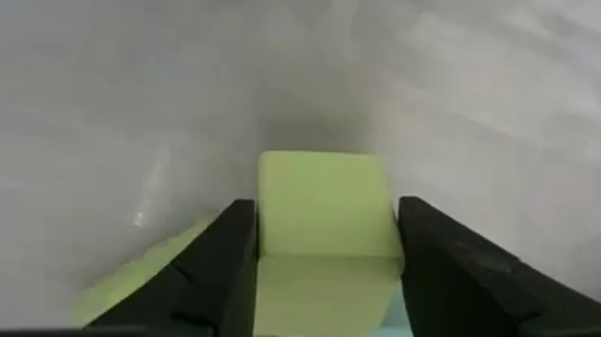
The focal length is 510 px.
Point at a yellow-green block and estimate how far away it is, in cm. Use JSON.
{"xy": [326, 210], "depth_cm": 10.4}
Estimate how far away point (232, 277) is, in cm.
7.3
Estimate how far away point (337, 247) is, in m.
0.098
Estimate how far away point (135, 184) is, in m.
0.142
